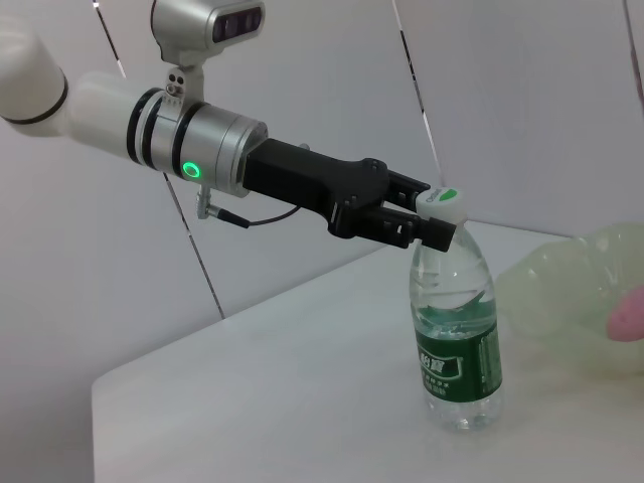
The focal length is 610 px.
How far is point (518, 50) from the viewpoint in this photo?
2.358 ft

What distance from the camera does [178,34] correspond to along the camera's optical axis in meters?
0.374

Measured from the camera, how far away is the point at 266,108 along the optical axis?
2.875 ft

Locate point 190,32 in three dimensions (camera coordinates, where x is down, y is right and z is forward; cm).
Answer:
(-12.8, -8.4, 37.3)

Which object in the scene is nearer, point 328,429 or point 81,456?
point 328,429

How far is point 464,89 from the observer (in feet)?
2.758

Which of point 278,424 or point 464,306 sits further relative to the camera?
point 278,424

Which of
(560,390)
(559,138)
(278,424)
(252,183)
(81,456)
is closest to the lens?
(252,183)

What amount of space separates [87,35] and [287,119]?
28.2cm

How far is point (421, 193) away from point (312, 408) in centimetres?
25.2

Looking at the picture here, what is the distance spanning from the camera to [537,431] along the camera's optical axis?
444 mm

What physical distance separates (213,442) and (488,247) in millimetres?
452

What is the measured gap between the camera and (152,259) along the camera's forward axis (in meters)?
0.861

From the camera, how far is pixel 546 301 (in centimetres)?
57.5

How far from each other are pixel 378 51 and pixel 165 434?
0.613 m

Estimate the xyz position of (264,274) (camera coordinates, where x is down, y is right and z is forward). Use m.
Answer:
(0.048, -0.098, 0.921)

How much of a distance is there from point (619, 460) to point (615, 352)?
7.9cm

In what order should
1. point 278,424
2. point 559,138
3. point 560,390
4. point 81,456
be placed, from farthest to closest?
point 81,456, point 559,138, point 278,424, point 560,390

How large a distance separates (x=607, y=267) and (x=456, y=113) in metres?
0.366

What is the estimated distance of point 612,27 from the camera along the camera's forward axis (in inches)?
23.27

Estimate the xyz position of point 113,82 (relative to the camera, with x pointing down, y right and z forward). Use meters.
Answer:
(-0.111, -0.148, 0.423)

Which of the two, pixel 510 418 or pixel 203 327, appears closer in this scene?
pixel 510 418

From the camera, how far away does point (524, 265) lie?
597 millimetres
